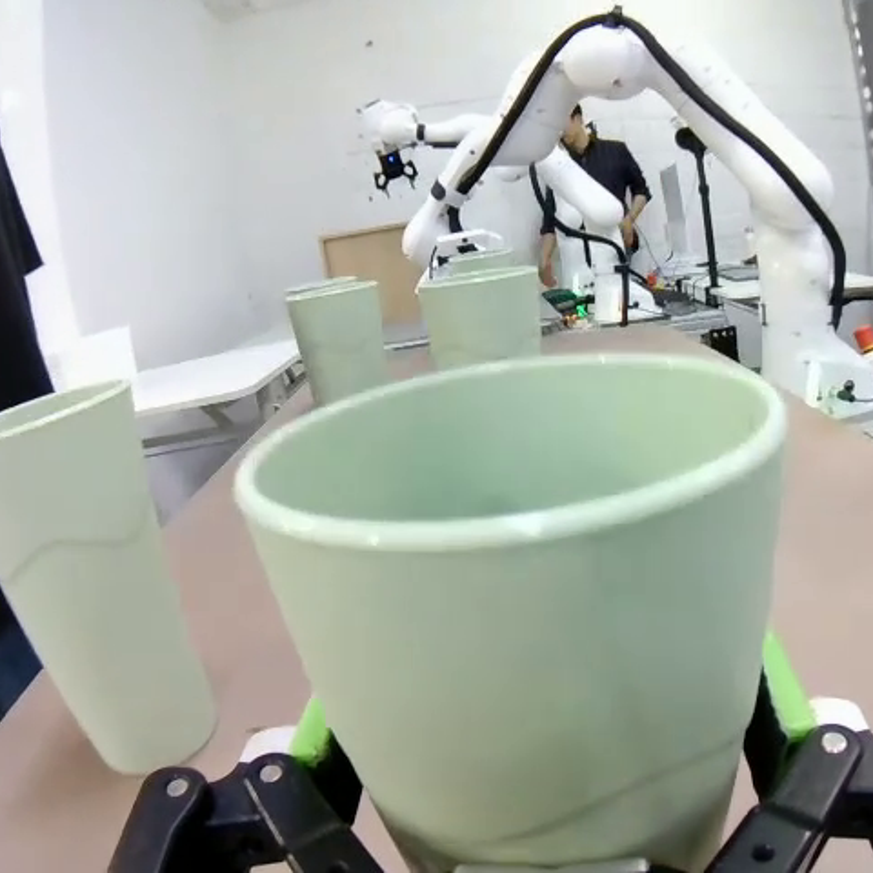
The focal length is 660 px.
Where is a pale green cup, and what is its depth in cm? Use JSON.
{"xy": [337, 317], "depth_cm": 55.5}
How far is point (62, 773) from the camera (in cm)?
23.1
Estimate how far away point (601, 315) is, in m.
2.150
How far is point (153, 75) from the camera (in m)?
2.210
